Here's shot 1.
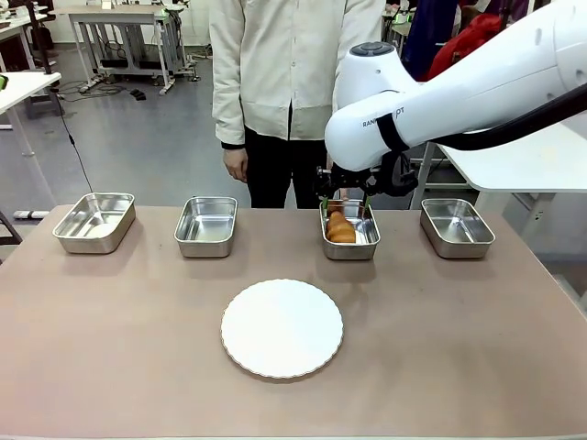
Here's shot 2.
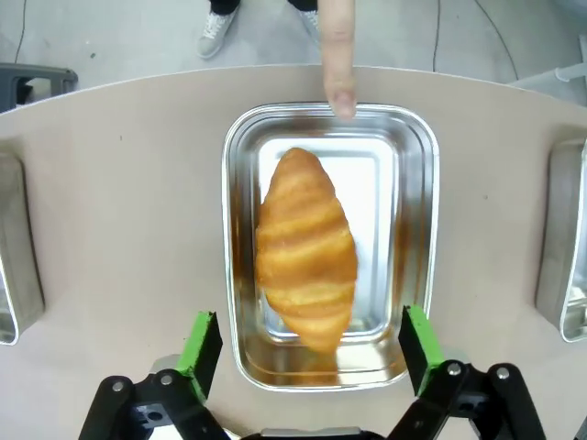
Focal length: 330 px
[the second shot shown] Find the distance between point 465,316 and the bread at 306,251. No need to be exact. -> About 0.17 m.
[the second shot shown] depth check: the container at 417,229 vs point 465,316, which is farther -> Point 465,316.
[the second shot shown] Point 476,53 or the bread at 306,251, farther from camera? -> Point 476,53.
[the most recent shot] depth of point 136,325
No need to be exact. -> About 0.27 m.
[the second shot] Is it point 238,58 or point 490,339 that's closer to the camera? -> Point 490,339.
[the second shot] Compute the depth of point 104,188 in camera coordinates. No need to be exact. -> About 0.24 m.
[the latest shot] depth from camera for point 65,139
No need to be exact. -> About 0.23 m.
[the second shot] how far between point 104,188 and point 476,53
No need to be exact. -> About 1.34 m.
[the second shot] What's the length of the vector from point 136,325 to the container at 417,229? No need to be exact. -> About 0.25 m.
